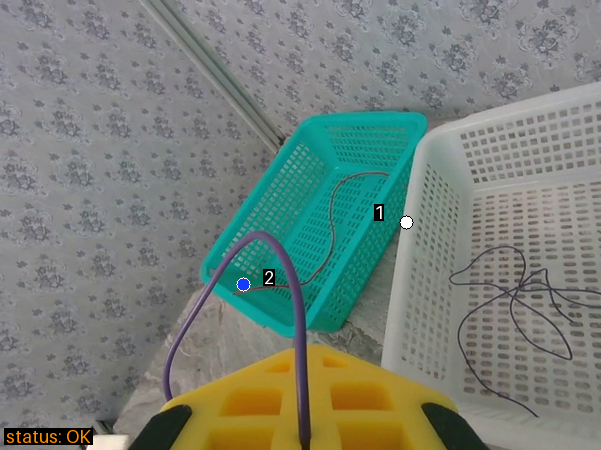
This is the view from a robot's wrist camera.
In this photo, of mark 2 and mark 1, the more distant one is mark 2.
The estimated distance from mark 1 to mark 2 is 0.31 m.
